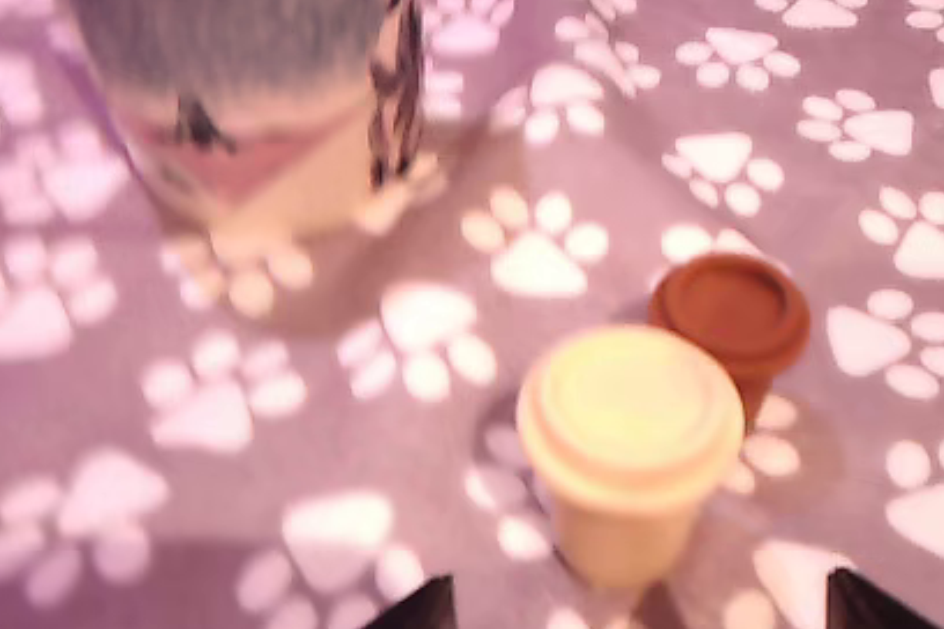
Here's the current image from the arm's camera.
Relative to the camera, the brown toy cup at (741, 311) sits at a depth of 19.5 cm.
